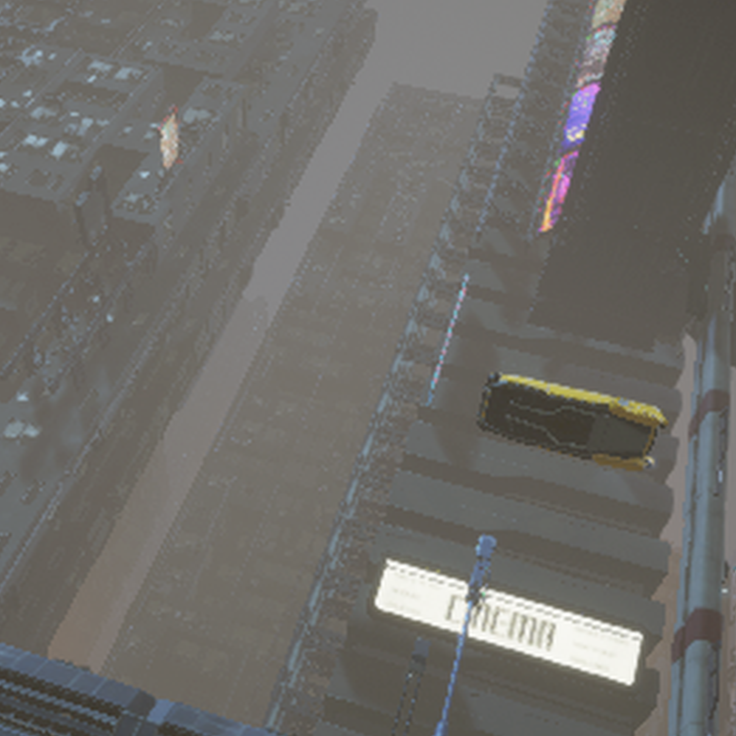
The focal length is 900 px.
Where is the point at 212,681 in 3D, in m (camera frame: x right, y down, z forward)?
(-10.69, 21.31, 59.28)

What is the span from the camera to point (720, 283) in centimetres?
3694

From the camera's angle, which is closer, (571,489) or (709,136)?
(709,136)

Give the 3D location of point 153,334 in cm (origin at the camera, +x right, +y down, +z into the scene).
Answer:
(-1186, -173, 4868)

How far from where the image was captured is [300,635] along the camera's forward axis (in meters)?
38.9

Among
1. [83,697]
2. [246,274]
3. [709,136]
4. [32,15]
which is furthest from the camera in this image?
[32,15]

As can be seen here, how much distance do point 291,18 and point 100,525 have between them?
43714mm

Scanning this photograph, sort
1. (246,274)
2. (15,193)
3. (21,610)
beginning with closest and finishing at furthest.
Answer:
(21,610), (15,193), (246,274)

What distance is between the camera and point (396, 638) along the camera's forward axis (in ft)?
115

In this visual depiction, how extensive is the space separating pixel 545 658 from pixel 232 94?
41.0 meters

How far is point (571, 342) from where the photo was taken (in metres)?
46.7

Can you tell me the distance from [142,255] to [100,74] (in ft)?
57.7

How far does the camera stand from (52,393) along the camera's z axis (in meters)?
42.5

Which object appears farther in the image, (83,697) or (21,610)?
(21,610)

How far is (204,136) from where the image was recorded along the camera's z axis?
5563cm

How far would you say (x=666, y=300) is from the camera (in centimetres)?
4336

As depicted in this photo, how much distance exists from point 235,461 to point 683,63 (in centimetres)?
4927

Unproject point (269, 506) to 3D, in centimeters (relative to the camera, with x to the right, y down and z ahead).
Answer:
(-806, 1109, 7042)

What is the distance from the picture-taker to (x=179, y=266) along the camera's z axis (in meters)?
52.1

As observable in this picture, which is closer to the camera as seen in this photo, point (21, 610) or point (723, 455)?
point (723, 455)

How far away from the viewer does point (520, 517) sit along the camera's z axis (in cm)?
3928

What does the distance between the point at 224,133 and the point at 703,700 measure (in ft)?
146

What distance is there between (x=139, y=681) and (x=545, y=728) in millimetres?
36312
